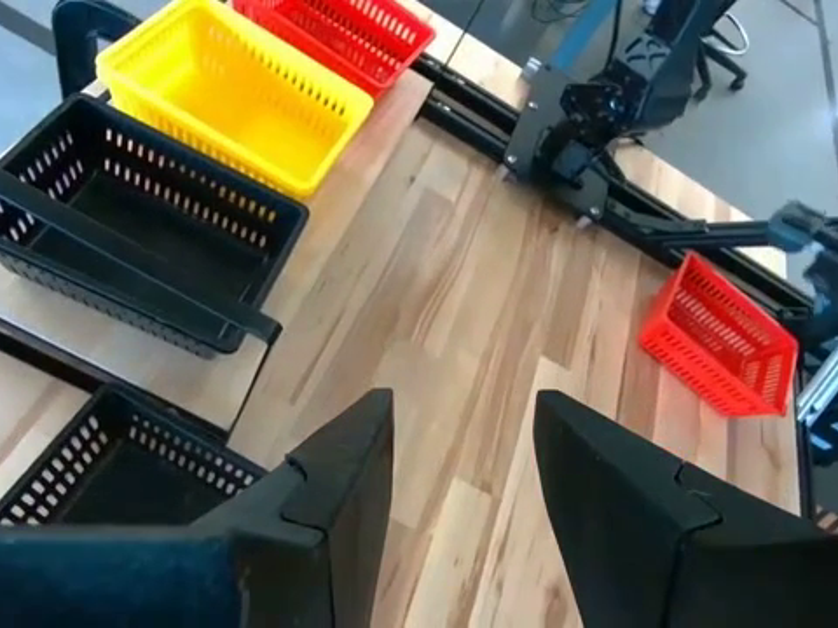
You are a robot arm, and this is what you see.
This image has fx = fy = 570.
[request] you're the gripper. is the black basket near [130, 470] less than 0.2 metres from your fingertips? Answer yes or no.
[reply] No
[request] Would the gripper have to move left or right to meet the yellow basket near [203, 75]?
[reply] left
[request] How far forward of the tool tip is the yellow basket near [203, 75], along the tool axis? (Unit: meters) Round it. Just the number.
[reply] 0.37
